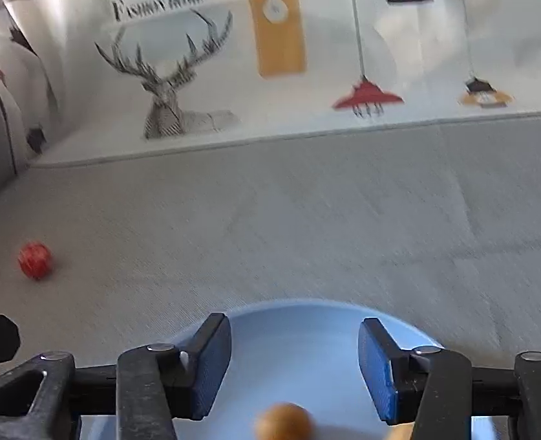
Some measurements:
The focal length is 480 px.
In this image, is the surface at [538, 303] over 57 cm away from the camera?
No
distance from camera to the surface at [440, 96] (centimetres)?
Roughly 52.8 cm
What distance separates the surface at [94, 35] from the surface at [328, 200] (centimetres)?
Roughly 42.9 cm
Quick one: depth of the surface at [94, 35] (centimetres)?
Roughly 61.4 cm
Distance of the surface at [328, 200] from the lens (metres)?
Roughly 0.417 m
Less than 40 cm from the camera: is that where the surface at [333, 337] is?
Yes
